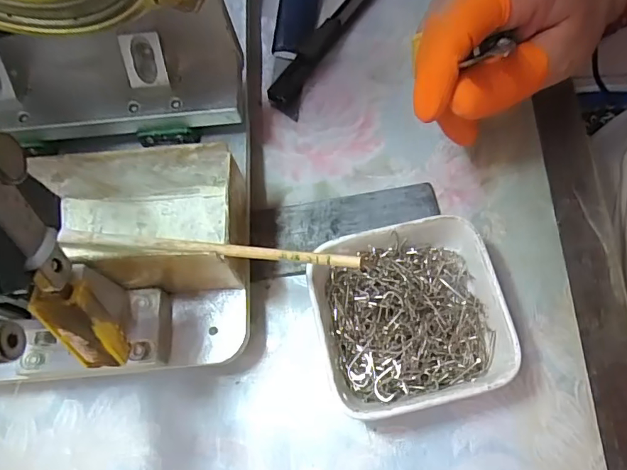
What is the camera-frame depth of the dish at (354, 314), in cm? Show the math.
Edge pixels: (322, 340), (503, 293)
True size parallel to the image plane ~ 8.5 cm
Size in the image = sqrt((503 - 322)**2 + (340 - 293)**2) = 187 px
Focal length ~ 480 px
Distance from the camera = focal length * true size / size in the image = 480 * 8.5 / 187 = 21.8 cm
